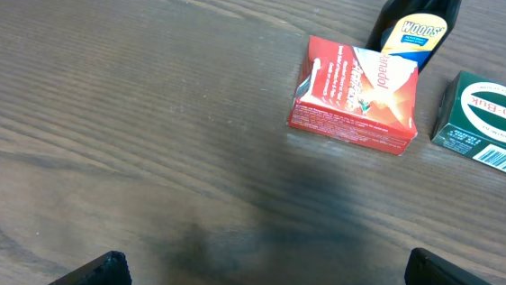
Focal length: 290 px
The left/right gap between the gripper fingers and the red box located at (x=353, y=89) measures 2.6 inches to the right.
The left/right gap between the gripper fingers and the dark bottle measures 4.4 inches to the right.
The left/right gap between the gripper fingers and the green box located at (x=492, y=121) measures 6.5 inches to the right.
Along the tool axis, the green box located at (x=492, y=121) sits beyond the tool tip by 5.1 inches.
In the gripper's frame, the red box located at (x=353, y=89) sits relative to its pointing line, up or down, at 1.1 inches up.
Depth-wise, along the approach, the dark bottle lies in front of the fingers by 6.2 inches.
